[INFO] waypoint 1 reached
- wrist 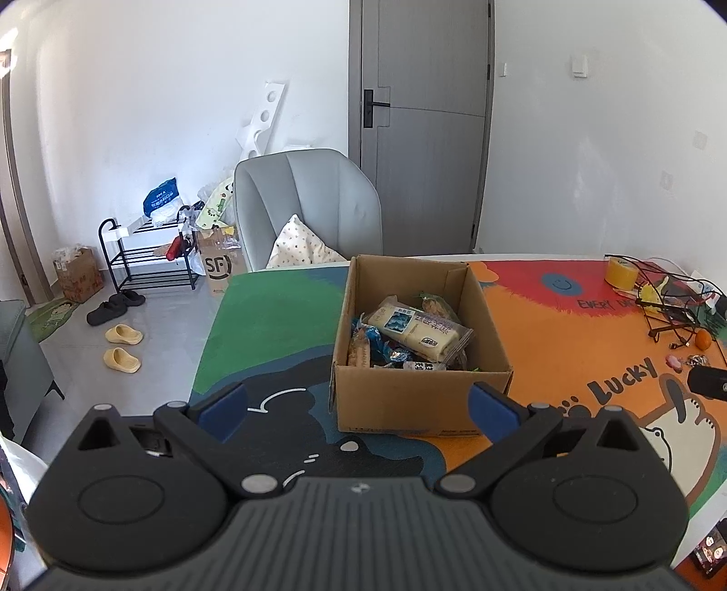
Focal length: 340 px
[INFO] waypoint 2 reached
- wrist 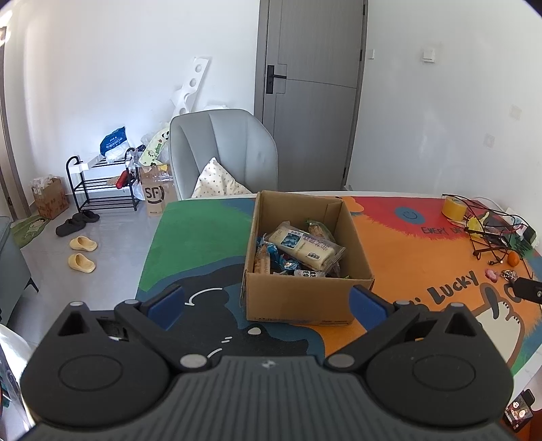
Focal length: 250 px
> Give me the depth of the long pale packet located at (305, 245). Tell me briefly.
The long pale packet located at (305, 245) sits about 37.8 cm away.
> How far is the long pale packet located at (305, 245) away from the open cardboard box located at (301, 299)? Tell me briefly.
It comes to 10.8 cm.
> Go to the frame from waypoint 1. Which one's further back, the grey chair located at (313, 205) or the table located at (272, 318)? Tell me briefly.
Probably the grey chair.
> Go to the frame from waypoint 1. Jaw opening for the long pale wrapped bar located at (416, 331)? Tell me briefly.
That'd be about 4.5 cm.
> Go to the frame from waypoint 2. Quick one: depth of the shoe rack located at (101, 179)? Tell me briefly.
About 183.1 cm from the camera.
